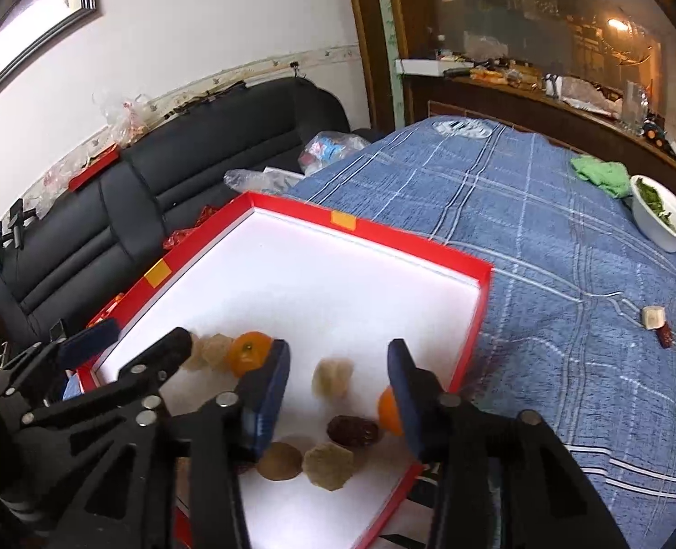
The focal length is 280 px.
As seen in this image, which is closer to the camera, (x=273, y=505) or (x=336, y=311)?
(x=273, y=505)

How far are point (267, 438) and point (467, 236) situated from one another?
229 millimetres

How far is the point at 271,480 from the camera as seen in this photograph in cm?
10.8

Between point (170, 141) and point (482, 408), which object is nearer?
point (482, 408)

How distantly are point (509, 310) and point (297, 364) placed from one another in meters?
0.153

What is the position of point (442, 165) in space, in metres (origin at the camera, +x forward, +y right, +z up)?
(0.338, 0.141, 0.146)

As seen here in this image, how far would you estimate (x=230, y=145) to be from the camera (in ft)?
2.795

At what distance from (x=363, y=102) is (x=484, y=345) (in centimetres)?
146.9

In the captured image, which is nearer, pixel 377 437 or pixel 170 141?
pixel 377 437

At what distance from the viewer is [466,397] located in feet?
0.443

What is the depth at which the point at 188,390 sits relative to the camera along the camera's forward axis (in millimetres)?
156

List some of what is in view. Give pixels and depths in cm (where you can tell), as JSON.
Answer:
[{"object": "green cloth", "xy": [602, 173]}, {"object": "blurred beige fruit", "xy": [332, 378], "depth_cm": 14.8}, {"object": "brown fruit", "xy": [279, 466], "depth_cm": 11.0}, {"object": "red-rimmed white tray", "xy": [363, 225], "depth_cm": 22.3}, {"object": "dark red date", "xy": [354, 432], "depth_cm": 12.2}]

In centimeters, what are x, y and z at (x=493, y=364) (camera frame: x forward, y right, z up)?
(14.6, 9.5, -5.5)

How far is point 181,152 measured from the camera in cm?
77.1

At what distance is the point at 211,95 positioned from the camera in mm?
852

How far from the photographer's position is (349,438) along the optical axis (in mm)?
121

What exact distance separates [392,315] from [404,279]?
3.3 centimetres

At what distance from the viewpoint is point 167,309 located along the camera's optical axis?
20.6cm
